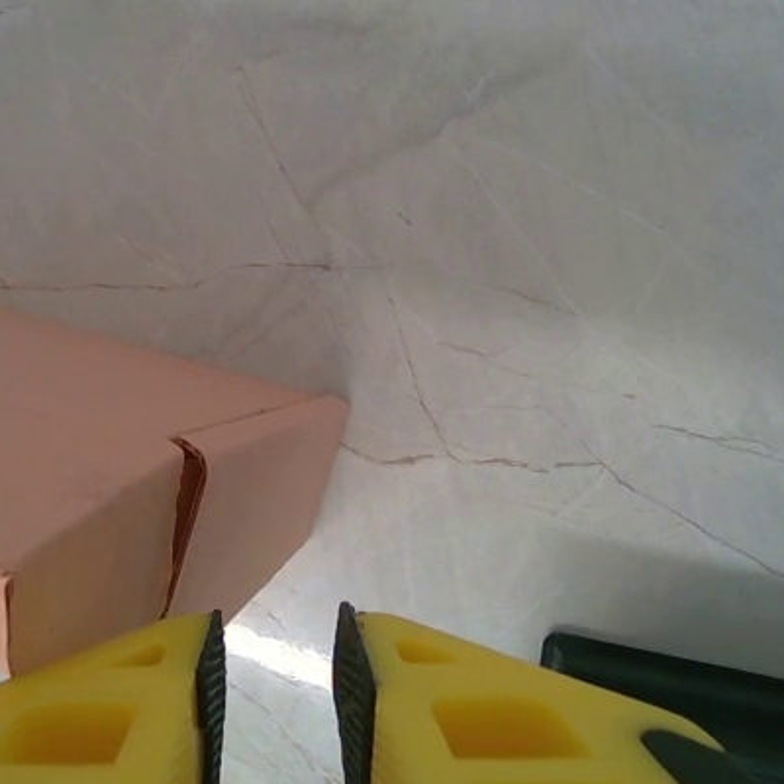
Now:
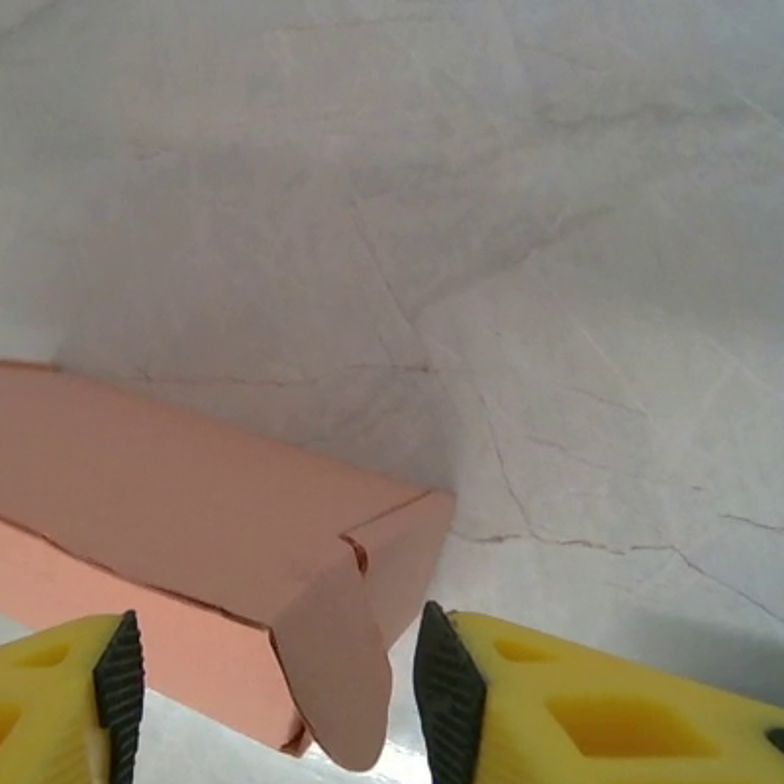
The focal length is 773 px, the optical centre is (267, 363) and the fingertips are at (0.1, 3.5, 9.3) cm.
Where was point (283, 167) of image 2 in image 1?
[155, 25]
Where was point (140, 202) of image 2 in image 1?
out of view
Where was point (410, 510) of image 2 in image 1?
[284, 414]
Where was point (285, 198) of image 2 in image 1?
[159, 64]
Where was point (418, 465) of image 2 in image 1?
[317, 378]
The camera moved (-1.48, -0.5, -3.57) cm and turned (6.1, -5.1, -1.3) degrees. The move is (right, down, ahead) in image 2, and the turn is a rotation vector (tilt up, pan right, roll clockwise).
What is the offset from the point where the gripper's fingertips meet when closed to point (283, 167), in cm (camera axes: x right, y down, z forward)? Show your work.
Same point in image 1: (155, 25)
Lens distortion: small
Without the rotation = (155, 25) rotated by (-6.1, 5.1, 1.3) degrees = (234, 120)
Disparity in x = 234 − 283 = -49 px
Pixels from centre = 234 − 267 = -33 px
Depth = (focal length × move right − pixels from centre × move ahead) / disparity = (773 × (-1.48) − (-33) × (-3.57)) / (-49) = (-1144.04 − 117.81) / (-49) = -1261.85 / (-49) = 25.8 cm
Right of the camera = (x − centre x) × depth / focal length = (283 − 267) × 25.8 / 773 = 0.5 cm
Down from the camera = (y − centre y) × depth / focal length = (167 − 363) × 25.8 / 773 = -6.5 cm
Offset = (right, down, depth) − fingertips = (0.5, -6.5, 25.8) − (0.1, 3.5, 9.3) = (0.4, -10.0, 16.5) cm
If I closed now, would that point be between the fingertips? no
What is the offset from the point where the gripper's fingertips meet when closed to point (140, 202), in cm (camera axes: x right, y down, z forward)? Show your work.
Same point in image 1: out of view, so can't triangulate
Depth by eye ≈ 27.6 cm
Right of the camera = (x − centre x) × depth / focal length = (140 − 267) × 27.6 / 773 = -4.5 cm
Down from the camera = (y − centre y) × depth / focal length = (202 − 363) × 27.6 / 773 = -5.7 cm
Offset = (right, down, depth) − fingertips = (-4.5, -5.7, 27.6) − (0.1, 3.5, 9.3) = (-4.6, -9.2, 18.3) cm
If I closed now, would that point be between the fingertips? no
